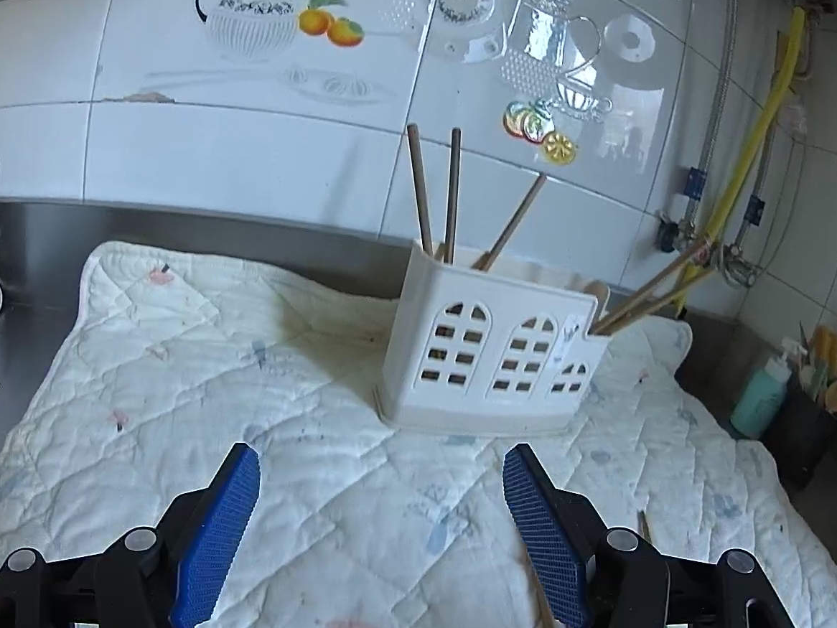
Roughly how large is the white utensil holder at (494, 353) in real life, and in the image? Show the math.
Real size ≈ 15.6 cm
Edges: (477, 434), (516, 259)
Size in the image = √((516 − 477)² + (434 − 259)²) = 179 px
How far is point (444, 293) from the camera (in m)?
0.308
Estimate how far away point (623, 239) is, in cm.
50.3
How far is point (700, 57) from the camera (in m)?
0.386
